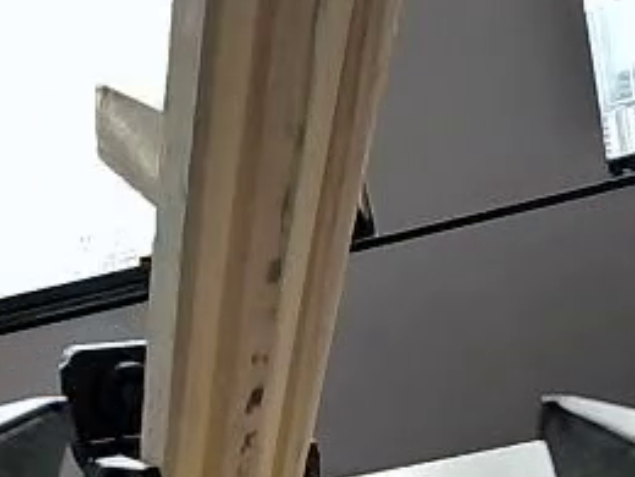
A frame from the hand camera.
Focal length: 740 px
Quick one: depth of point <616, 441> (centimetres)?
7.9 centimetres.
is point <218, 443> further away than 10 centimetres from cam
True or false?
True.
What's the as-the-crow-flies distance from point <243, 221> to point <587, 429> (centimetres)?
7.7 centimetres.
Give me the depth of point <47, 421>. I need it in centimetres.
9.4 centimetres.
